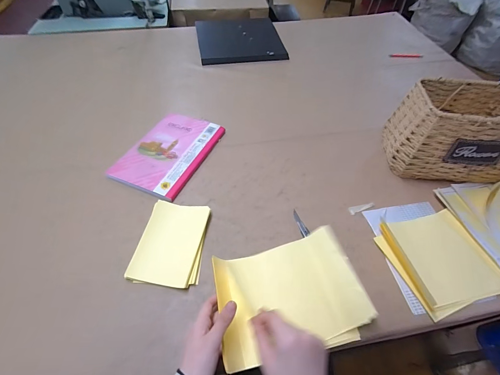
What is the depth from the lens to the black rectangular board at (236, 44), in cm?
99.9
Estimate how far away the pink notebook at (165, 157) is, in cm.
64.9
